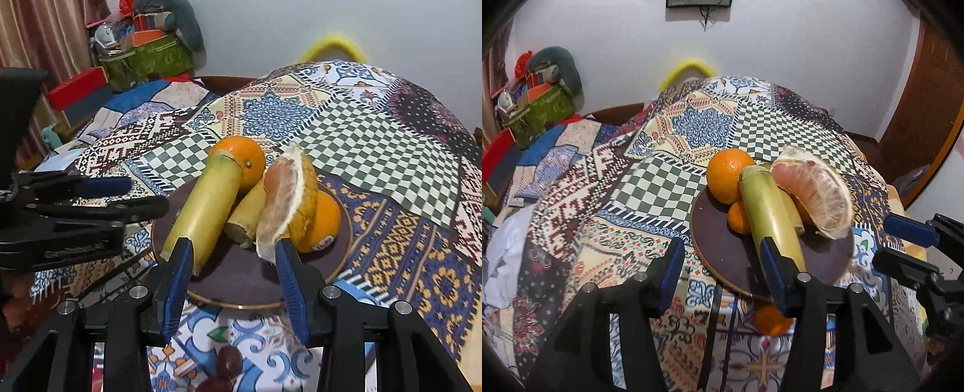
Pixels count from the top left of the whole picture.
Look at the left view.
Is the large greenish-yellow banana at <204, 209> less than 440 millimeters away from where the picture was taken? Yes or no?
yes

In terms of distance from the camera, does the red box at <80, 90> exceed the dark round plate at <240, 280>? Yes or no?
yes

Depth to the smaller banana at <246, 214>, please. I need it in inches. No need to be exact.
around 8 inches

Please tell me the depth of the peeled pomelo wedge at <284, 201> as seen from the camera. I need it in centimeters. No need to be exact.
around 18 centimeters

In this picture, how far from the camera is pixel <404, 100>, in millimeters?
around 388 millimeters

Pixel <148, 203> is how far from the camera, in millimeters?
around 171 millimeters

